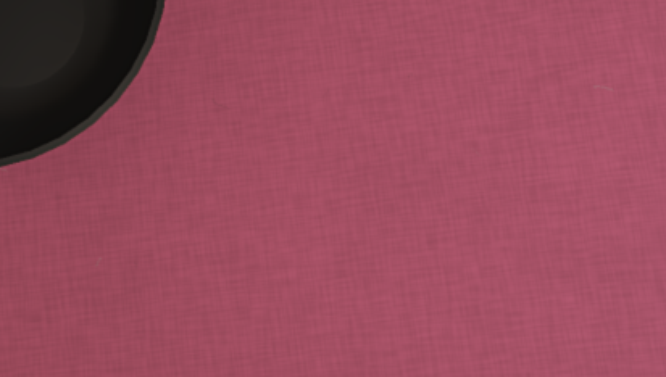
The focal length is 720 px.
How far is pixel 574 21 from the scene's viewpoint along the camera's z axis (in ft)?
1.02

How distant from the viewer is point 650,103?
0.31m

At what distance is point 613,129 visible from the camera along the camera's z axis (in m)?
0.30

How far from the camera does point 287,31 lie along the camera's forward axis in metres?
0.30

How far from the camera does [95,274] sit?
11.14 inches
